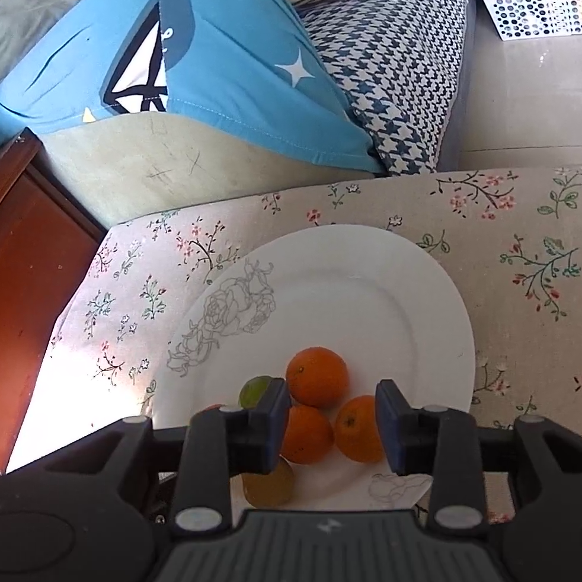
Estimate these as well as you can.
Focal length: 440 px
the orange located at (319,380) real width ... 3.2 cm
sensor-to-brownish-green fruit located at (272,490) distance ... 20.0 cm
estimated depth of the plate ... 26.3 cm
